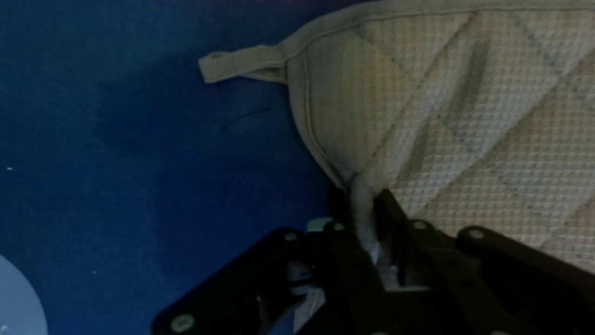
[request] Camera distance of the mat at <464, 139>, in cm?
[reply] 17.0
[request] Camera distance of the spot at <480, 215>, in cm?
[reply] 17.6
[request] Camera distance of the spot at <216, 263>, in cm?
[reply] 18.8
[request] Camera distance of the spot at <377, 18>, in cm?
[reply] 16.1
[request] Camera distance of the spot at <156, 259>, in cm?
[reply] 18.6
